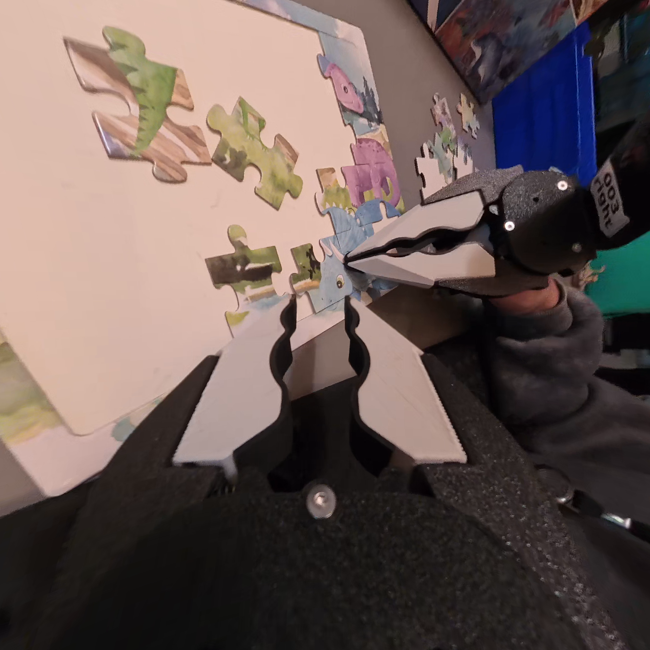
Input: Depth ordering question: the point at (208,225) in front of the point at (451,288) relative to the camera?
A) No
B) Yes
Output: B
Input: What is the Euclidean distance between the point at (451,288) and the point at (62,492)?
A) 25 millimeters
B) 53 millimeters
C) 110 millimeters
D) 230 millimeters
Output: D
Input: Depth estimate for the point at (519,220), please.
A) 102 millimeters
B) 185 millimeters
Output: B
